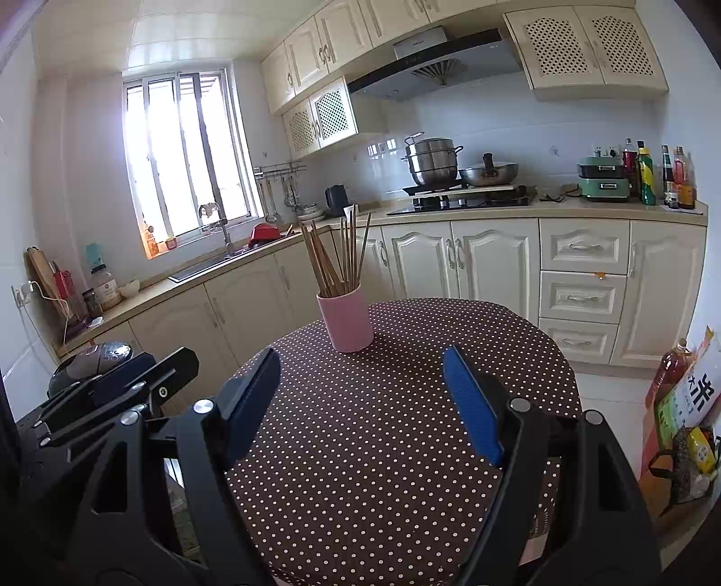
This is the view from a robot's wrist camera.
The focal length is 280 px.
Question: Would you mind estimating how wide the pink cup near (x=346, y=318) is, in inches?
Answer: 3.0 in

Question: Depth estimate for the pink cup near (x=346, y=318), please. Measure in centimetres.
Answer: 45.9 cm

